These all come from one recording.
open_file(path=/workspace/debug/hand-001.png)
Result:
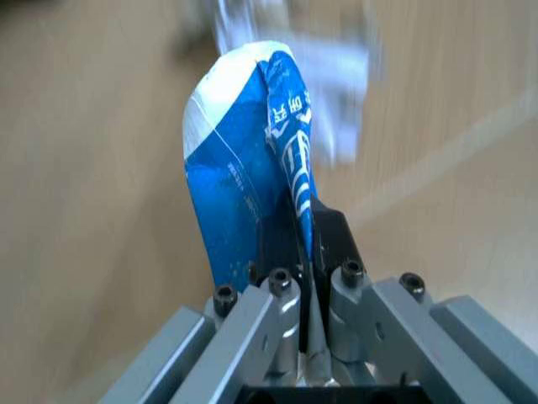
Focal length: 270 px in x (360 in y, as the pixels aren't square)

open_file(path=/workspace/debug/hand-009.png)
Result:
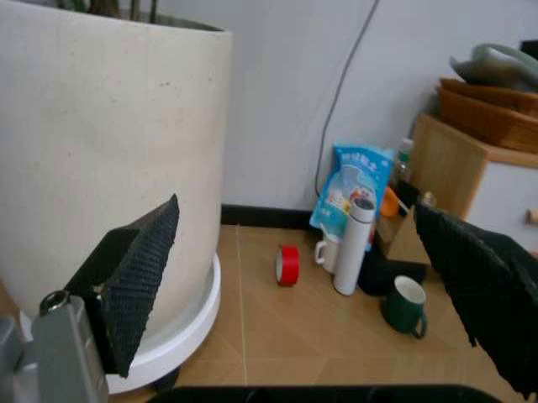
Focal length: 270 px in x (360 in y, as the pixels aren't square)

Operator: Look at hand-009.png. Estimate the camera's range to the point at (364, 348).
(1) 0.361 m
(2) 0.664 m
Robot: (2)
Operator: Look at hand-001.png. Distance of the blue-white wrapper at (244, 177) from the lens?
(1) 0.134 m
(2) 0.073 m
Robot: (1)
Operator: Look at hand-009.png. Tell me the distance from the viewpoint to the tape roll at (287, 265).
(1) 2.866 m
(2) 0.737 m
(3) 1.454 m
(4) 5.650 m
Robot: (2)
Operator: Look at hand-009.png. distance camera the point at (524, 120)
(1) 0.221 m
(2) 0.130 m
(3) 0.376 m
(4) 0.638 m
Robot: (4)
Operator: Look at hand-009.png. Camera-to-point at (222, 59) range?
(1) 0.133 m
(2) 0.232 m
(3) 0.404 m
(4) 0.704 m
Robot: (3)
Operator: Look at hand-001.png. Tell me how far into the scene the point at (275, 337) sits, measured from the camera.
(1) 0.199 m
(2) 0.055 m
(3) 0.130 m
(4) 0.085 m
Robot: (4)
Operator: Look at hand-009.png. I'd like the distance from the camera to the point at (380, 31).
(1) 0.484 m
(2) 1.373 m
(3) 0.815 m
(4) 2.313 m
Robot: (3)
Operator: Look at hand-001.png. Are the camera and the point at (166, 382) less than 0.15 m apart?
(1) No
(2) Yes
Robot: (2)
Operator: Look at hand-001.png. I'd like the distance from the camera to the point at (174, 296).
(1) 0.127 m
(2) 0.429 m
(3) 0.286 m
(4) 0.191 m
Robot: (4)
